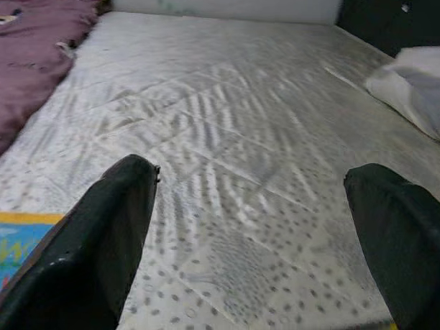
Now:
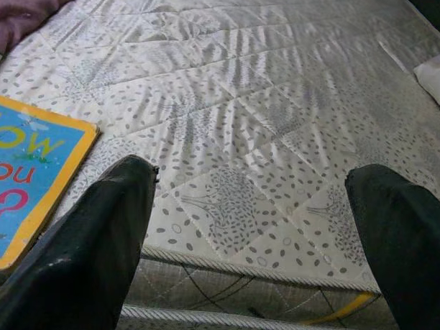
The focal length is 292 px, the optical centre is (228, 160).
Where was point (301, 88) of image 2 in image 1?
[270, 132]
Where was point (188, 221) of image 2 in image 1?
[200, 300]
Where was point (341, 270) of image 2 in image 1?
[364, 305]
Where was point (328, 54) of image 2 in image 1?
[284, 92]
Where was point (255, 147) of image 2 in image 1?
[244, 203]
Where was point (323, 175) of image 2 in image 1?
[316, 210]
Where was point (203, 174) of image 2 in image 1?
[202, 246]
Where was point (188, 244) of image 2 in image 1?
[206, 326]
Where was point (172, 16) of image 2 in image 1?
[134, 98]
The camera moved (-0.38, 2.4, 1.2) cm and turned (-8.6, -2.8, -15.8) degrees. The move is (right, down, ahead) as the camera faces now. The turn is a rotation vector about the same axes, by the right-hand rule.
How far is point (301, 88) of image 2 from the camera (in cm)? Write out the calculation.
Match in image 1: (270, 132)
Lens distortion: small
With the camera's turn undone = (270, 132) rotated by (8.6, 2.8, 15.8) degrees = (298, 102)
Parallax in y = 102 − 88 = 14 px
Pixels from centre = 102 − 160 = -58 px
Depth = (focal length × move down − pixels from centre × move ahead) / parallax = (292 × 2.4 − (-58) × 1.2) / 14 = (700.8 − (-69.6)) / 14 = 770.4 / 14 = 55.0 cm
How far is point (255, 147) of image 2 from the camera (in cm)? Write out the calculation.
Match in image 1: (244, 203)
Lens distortion: small
With the camera's turn undone = (244, 203) rotated by (8.6, 2.8, 15.8) degrees = (252, 164)
Parallax in y = 164 − 147 = 17 px
Pixels from centre = 164 − 160 = 4 px
Depth = (focal length × move down − pixels from centre × move ahead) / parallax = (292 × 2.4 − 4 × 1.2) / 17 = (700.8 − 4.8) / 17 = 696 / 17 = 40.9 cm
